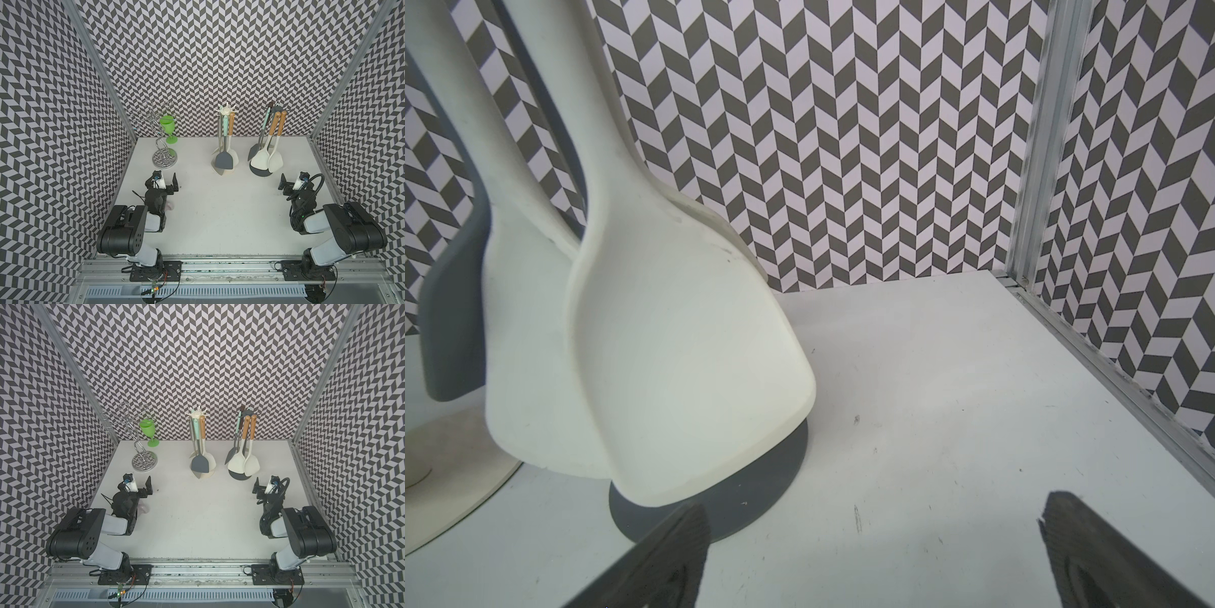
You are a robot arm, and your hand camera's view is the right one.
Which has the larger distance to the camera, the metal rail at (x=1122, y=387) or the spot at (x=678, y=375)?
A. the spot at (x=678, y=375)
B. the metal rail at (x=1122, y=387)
B
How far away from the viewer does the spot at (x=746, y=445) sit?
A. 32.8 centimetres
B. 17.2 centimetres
B
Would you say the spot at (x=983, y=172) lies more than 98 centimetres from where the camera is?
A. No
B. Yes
A
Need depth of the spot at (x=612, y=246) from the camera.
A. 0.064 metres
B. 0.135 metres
B
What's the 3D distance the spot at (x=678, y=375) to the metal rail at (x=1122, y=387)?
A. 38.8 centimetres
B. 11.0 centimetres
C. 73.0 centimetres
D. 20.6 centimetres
A
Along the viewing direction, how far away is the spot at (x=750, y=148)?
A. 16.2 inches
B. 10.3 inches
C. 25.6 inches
A
